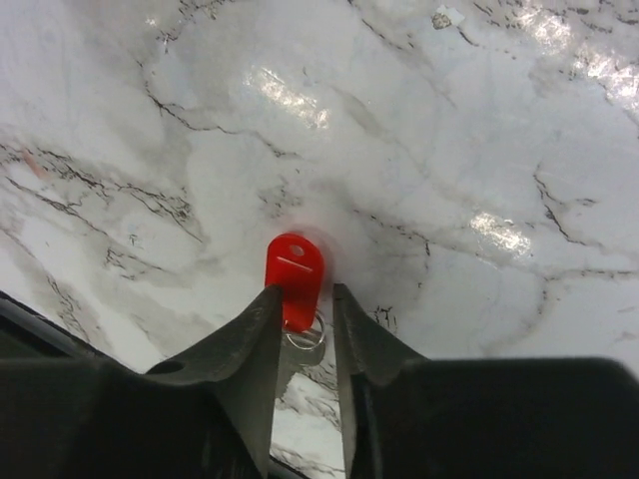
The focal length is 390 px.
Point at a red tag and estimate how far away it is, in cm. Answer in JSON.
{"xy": [294, 259], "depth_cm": 14.4}
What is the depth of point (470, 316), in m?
0.143
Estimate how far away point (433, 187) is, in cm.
12.3
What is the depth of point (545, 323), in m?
0.137
